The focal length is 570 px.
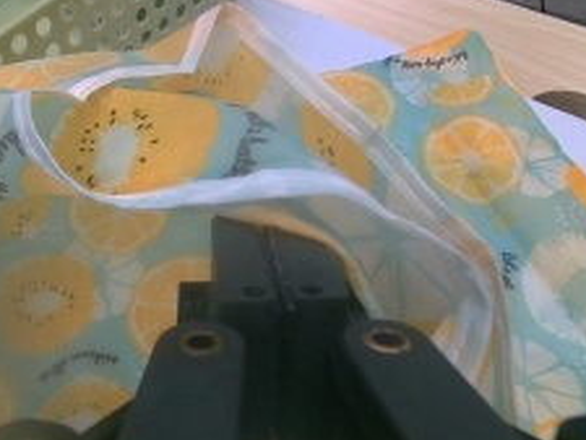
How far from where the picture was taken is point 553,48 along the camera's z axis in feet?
1.226

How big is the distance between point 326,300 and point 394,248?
0.133 feet

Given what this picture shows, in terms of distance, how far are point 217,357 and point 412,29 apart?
0.355 meters

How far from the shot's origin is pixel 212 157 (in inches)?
5.24

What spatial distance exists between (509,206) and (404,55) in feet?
0.356

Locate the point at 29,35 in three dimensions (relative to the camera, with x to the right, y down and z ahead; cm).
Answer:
(-12.1, -8.6, 24.6)

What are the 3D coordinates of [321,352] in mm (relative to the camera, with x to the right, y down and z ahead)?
(4, 19, 83)

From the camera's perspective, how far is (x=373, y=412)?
0.064m

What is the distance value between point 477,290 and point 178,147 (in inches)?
2.98

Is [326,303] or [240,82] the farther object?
[240,82]

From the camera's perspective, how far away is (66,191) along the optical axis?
0.422 ft

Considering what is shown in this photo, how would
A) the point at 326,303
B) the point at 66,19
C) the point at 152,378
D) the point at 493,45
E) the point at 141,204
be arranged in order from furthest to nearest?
the point at 493,45
the point at 66,19
the point at 141,204
the point at 326,303
the point at 152,378

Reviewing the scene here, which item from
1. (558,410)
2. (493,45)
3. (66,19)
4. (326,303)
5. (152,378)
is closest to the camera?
(152,378)

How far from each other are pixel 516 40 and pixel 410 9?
0.229ft

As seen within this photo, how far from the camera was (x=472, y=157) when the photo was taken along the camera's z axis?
281 millimetres

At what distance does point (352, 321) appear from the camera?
78 mm

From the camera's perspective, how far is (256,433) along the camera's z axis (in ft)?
0.265

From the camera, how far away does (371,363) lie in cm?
6.9

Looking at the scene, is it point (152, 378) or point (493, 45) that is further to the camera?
point (493, 45)

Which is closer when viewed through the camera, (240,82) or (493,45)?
(240,82)

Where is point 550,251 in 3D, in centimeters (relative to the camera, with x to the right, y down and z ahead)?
(10.5, 1.3, 25.1)

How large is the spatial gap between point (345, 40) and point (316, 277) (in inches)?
11.27

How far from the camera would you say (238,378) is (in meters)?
0.064
